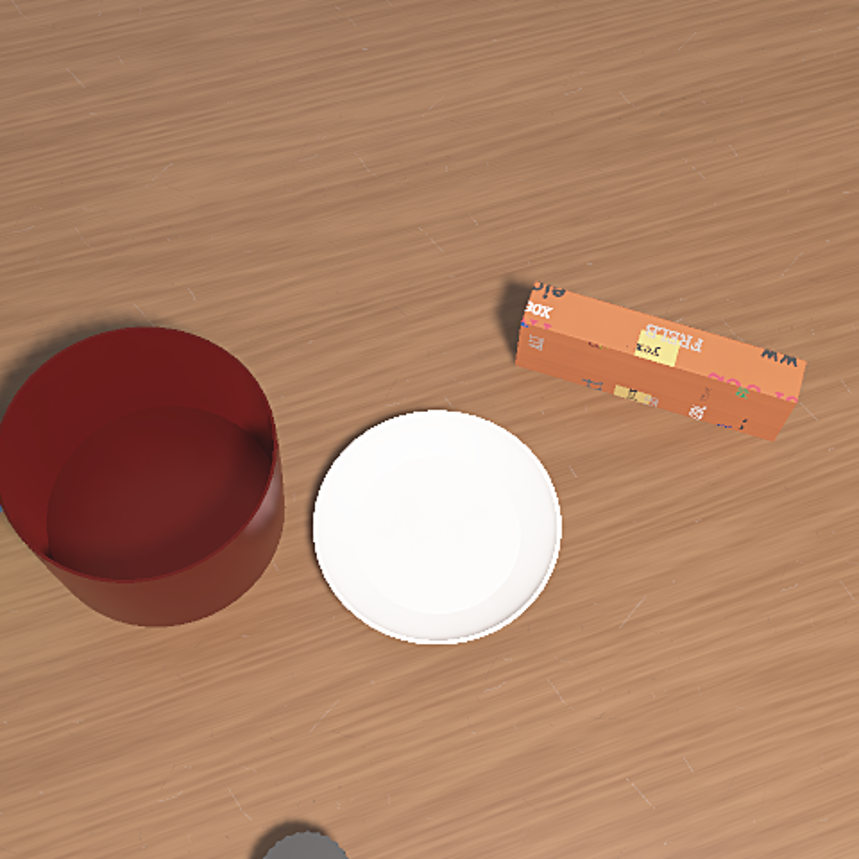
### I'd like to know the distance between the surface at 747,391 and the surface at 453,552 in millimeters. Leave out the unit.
199

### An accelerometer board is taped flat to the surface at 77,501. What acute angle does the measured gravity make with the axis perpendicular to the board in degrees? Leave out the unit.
0

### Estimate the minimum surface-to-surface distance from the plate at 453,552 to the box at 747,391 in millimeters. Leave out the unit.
51

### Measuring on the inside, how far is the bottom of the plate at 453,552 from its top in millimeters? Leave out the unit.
18

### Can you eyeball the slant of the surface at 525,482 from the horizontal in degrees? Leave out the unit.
37

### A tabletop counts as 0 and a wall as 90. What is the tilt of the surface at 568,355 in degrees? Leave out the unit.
90

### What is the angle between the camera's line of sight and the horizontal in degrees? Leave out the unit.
67

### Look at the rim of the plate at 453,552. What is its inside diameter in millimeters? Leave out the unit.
141

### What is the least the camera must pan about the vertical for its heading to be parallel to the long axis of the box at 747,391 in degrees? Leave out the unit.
74

